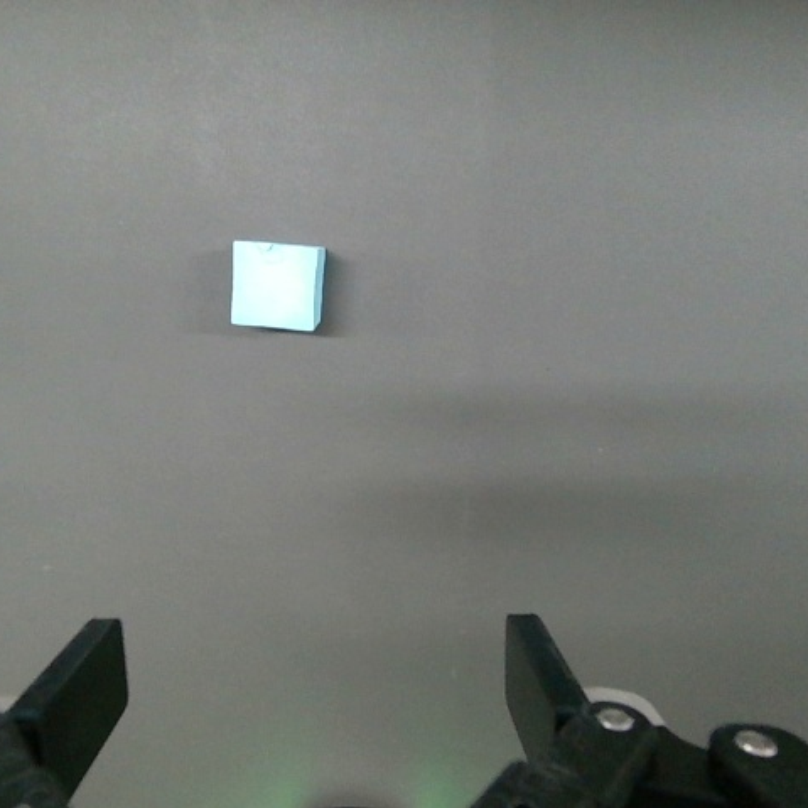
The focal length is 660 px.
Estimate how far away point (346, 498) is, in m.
0.567
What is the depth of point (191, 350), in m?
0.539
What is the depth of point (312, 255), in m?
0.467
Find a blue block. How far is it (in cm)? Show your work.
Location: (277, 290)
Edge pixels: (234, 283), (321, 289)
Size in the image = √((321 − 234)² + (289 − 283)²) = 87 px
Physical size ≈ 6.4 cm
Distance from the camera = focal length × physical size ÷ size in the image = 660 × 6.4 ÷ 87 = 48.6 cm
